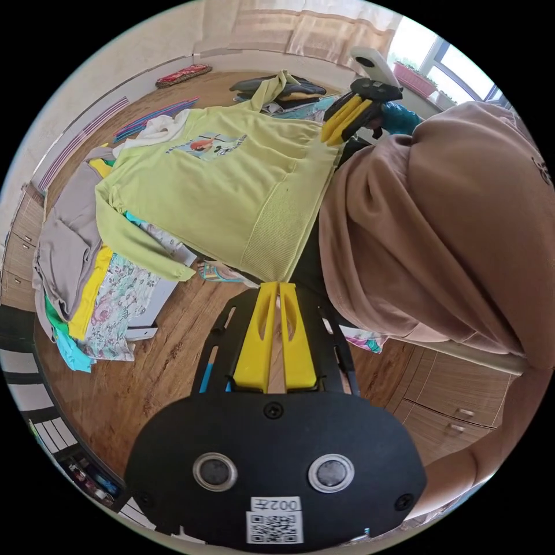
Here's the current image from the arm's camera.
point (x=300, y=277) range from camera:
27.2 centimetres
point (x=162, y=177) depth:
33.9 centimetres
estimated depth of point (x=314, y=252):
25.6 centimetres
camera depth of point (x=149, y=333):
80.0 centimetres
point (x=411, y=307) depth estimate:
16.7 centimetres
